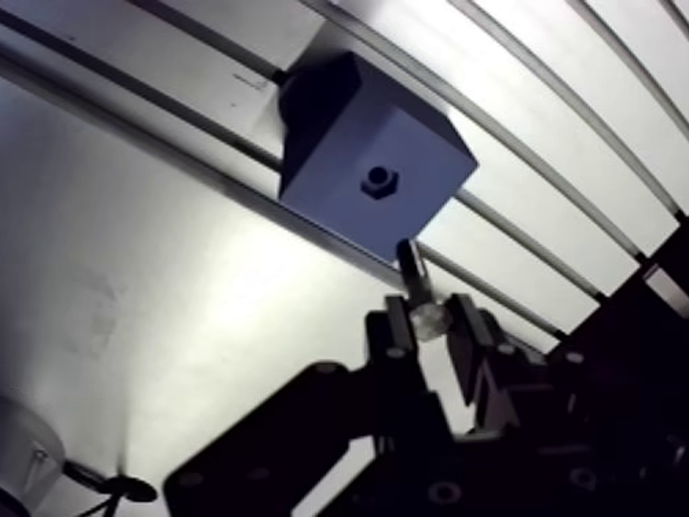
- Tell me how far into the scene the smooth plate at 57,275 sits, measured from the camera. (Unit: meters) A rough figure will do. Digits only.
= 0.35
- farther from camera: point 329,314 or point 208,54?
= point 329,314
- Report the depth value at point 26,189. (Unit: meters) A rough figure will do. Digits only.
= 0.31
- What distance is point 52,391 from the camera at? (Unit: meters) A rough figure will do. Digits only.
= 0.43
